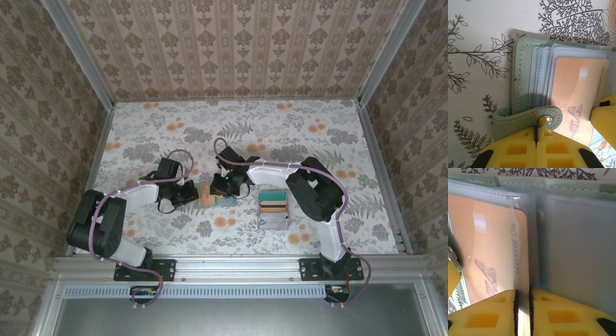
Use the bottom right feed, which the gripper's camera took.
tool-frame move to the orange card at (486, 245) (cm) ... 1.9 left, then 2.2 up, then 1.3 forward
